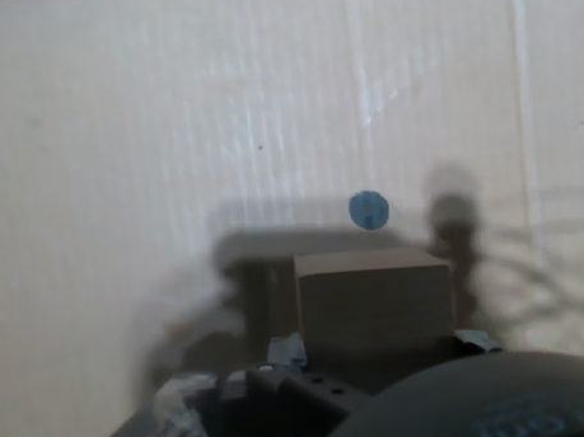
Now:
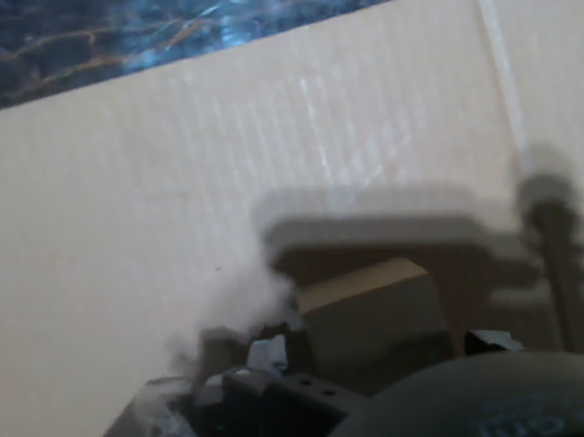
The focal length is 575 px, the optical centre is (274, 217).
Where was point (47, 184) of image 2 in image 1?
[126, 53]
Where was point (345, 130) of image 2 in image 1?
[384, 46]
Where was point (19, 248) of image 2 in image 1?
[94, 104]
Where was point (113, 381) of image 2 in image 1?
[158, 232]
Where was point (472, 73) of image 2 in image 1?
[495, 14]
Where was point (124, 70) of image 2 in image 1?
out of view
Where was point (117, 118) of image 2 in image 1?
[195, 5]
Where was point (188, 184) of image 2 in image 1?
[247, 72]
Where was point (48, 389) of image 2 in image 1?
[101, 231]
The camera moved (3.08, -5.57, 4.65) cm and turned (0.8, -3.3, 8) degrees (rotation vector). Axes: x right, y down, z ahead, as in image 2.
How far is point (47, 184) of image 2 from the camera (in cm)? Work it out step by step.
Same point in image 1: (126, 53)
Lens distortion: small
With the camera's turn undone = (126, 53) rotated by (-0.8, 3.3, -8) degrees = (141, 83)
Parallax in y = 83 - 184 = -101 px
Pixels from centre = 83 - 217 = -134 px
Depth = (focal length * move down - pixels from centre * move ahead) / parallax = (575 * (-5.57) - (-134) * 4.65) / (-101) = (-3202.75 - (-623.1)) / (-101) = -2579.65 / (-101) = 25.5 cm
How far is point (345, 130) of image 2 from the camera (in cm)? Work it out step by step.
Same point in image 1: (384, 46)
Lens distortion: small
With the camera's turn undone = (384, 46) rotated by (-0.8, 3.3, -8) degrees = (393, 37)
Parallax in y = 37 - 130 = -93 px
Pixels from centre = 37 - 217 = -180 px
Depth = (focal length * move down - pixels from centre * move ahead) / parallax = (575 * (-5.57) - (-180) * 4.65) / (-93) = (-3202.75 - (-837)) / (-93) = -2365.75 / (-93) = 25.4 cm
